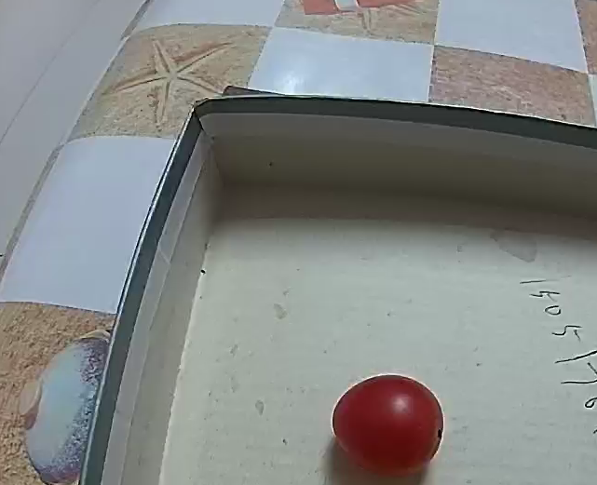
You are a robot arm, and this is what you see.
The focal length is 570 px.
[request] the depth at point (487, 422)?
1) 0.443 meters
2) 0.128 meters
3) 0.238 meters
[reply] 2)
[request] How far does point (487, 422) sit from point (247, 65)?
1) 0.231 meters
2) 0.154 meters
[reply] 2)
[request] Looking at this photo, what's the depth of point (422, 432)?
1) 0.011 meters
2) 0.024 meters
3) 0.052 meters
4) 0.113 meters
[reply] 4)
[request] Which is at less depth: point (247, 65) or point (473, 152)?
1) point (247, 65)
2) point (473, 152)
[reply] 2)
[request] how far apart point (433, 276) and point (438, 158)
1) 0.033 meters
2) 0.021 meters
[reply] 1)
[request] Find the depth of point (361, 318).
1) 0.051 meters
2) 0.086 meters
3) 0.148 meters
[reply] 3)
